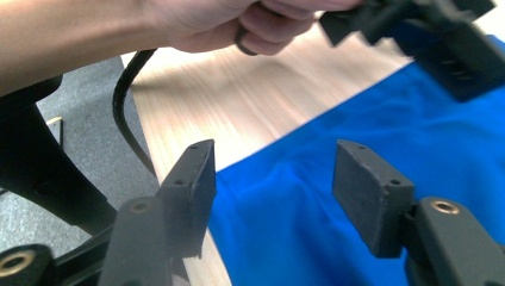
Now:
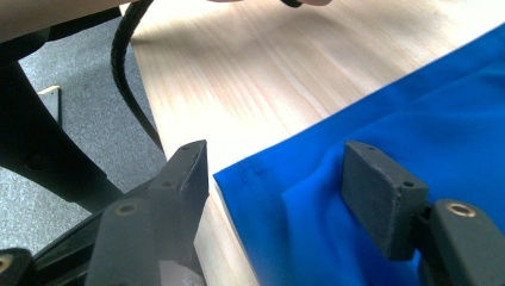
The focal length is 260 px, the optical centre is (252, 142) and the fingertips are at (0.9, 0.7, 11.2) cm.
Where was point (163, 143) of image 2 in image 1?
[156, 169]
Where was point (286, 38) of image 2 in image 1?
[254, 80]
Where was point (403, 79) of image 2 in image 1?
[340, 105]
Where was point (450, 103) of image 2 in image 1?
[371, 123]
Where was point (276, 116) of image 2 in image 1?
[242, 139]
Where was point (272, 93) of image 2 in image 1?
[239, 121]
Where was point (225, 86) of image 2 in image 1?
[204, 117]
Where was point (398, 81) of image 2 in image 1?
[335, 108]
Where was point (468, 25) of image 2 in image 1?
[391, 68]
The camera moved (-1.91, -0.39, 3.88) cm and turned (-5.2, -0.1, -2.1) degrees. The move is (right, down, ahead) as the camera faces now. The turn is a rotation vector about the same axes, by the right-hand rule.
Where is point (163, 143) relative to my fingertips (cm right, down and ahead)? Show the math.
Match in image 1: (156, 169)
Lens distortion: small
With the camera's turn undone = (156, 169) rotated by (5.2, 0.1, 2.1) degrees = (156, 142)
Disparity in x = 156 - 163 = -7 px, too small to triangulate
Estimated depth ≈ 14.7 cm
Right of the camera = (x - centre x) × depth / focal length = (163 - 252) × 14.7 / 260 = -5.0 cm
Down from the camera = (y - centre y) × depth / focal length = (143 - 142) × 14.7 / 260 = 0.1 cm
From the fingertips = (right, down, depth) - fingertips = (-5.0, 0.1, 14.7) - (0.9, 0.7, 11.2) = (-5.9, -0.6, 3.5) cm
Between the fingers? no
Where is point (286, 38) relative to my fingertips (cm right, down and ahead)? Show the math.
Match in image 1: (254, 80)
Lens distortion: small
With the camera's turn undone = (254, 80) rotated by (5.2, 0.1, 2.1) degrees = (257, 55)
Disparity in x = 257 - 286 = -29 px
Pixels from centre = 257 - 252 = 5 px
Depth = (focal length × move right - pixels from centre × move ahead) / disparity = (260 × (-1.91) - 5 × 3.88) / (-29) = (-496.6 - 19.4) / (-29) = -516 / (-29) = 17.8 cm
Right of the camera = (x - centre x) × depth / focal length = (286 - 252) × 17.8 / 260 = 2.3 cm
Down from the camera = (y - centre y) × depth / focal length = (38 - 142) × 17.8 / 260 = -7.1 cm
From the fingertips = (right, down, depth) - fingertips = (2.3, -7.1, 17.8) - (0.9, 0.7, 11.2) = (1.4, -7.8, 6.6) cm
Between the fingers? no
